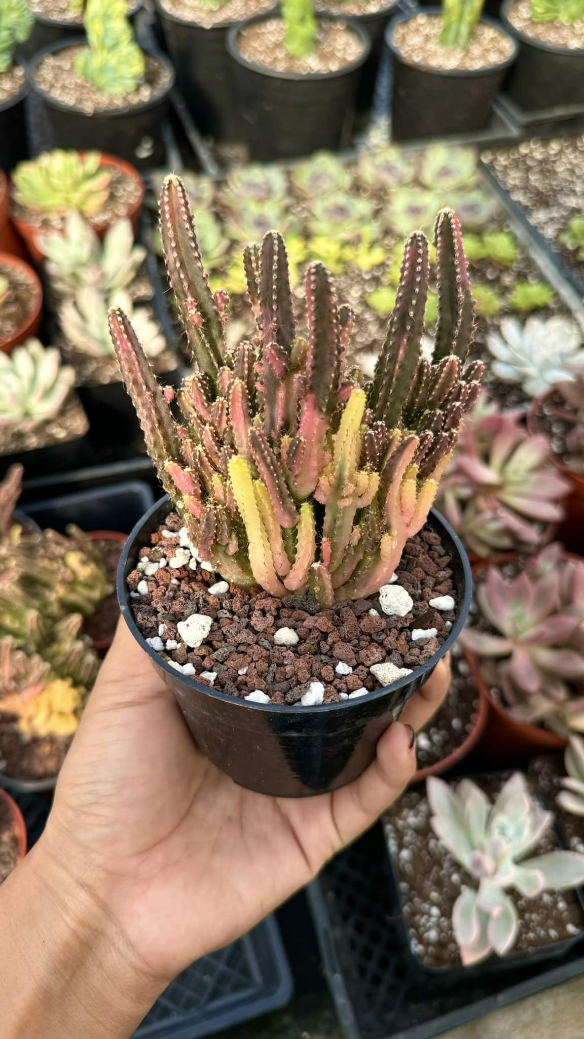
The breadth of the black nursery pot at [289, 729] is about 9.5 cm.
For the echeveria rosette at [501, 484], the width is 7.2 cm.
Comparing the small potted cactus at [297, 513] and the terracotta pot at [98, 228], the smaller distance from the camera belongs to the small potted cactus.
